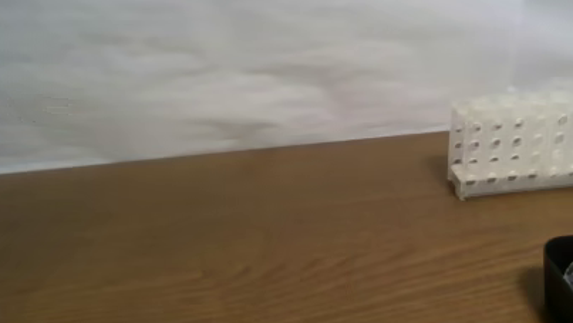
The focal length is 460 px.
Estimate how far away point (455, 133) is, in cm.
47.0
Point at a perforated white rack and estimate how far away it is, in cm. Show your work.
Position in the image: (536, 140)
Edges: (539, 91), (549, 187)
Apparent span = sqrt((549 - 539)^2 + (187 - 91)^2) = 97 px
Physical span: about 10.1 cm
Depth = focal length * physical span / apparent span = 460 * 10.1 / 97 = 47.9 cm
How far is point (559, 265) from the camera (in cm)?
35.3
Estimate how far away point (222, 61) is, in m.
0.57
